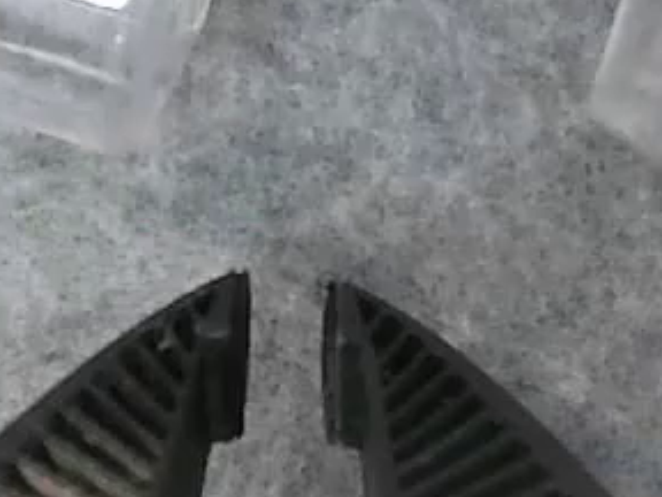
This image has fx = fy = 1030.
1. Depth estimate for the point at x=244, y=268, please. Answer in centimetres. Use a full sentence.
The distance between the lens and the point at x=244, y=268 is 13.8 centimetres.
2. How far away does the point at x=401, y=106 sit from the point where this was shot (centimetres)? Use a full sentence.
The point at x=401, y=106 is at a depth of 13.8 centimetres.
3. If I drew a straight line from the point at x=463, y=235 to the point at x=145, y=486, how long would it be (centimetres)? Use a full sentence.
The distance of the point at x=463, y=235 from the point at x=145, y=486 is about 6.1 centimetres.
